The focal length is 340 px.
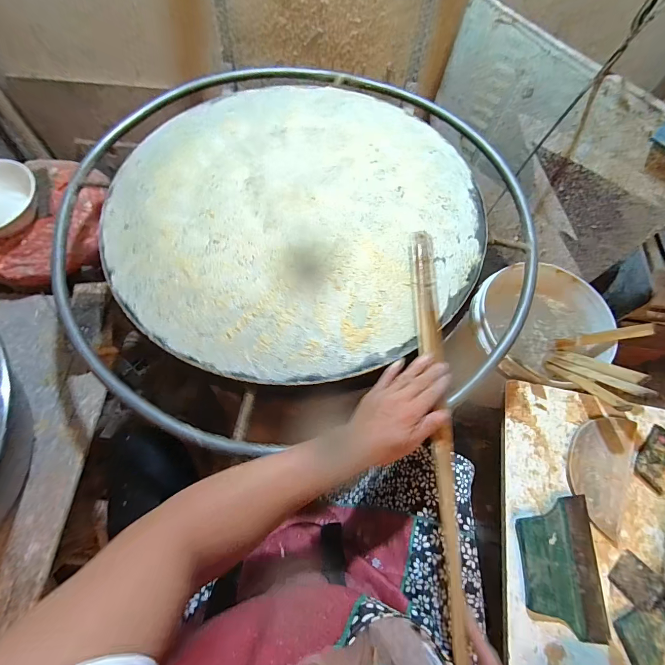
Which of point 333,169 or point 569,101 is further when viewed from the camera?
point 569,101

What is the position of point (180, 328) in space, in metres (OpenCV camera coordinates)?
(-0.219, -0.006, 0.491)

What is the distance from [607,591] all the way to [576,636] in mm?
88

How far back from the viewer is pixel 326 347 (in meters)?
0.48

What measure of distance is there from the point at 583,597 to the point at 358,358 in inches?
19.94

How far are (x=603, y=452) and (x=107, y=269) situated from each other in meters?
0.88

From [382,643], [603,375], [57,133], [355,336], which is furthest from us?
[57,133]

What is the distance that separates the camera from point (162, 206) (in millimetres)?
577

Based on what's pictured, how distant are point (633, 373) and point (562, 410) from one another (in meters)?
0.13

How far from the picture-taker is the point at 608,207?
726mm

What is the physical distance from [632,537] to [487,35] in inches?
39.52

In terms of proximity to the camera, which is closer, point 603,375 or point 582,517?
point 582,517

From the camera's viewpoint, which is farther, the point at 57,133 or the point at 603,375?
the point at 57,133

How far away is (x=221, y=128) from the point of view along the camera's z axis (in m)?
0.66

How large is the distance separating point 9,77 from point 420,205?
1139mm

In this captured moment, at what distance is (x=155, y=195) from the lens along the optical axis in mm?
586

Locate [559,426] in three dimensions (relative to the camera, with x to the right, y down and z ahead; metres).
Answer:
(0.414, 0.170, 0.624)

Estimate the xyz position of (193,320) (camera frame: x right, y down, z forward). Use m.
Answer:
(-0.201, -0.018, 0.497)

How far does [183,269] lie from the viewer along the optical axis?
52.7 centimetres

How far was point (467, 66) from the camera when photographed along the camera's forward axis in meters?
0.80

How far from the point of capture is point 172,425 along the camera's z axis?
0.46m

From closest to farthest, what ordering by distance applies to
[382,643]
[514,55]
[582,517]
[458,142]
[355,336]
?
[382,643] → [355,336] → [582,517] → [514,55] → [458,142]

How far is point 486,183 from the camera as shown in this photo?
3.028 ft
